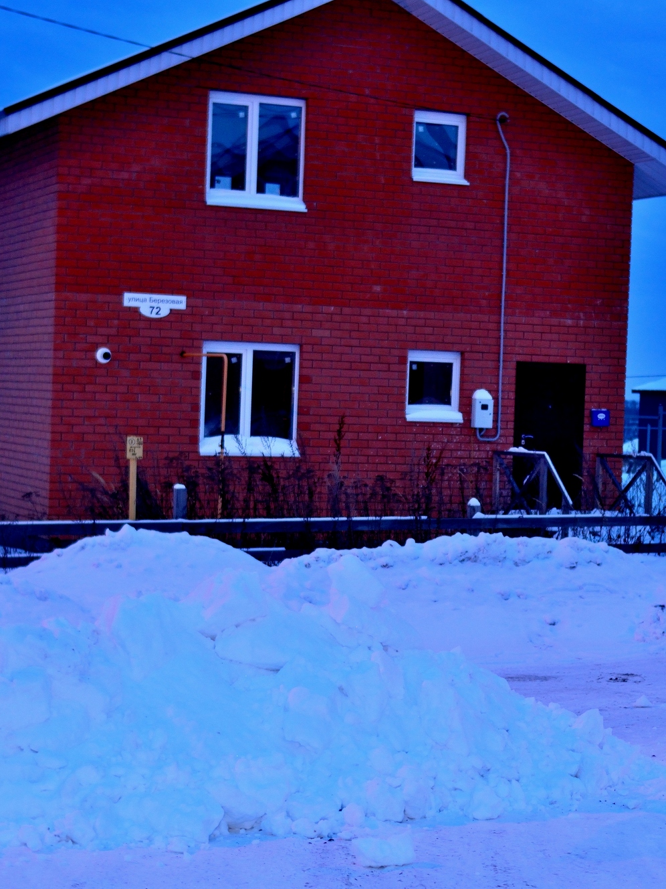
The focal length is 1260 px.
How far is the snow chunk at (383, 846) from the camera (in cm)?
507.8
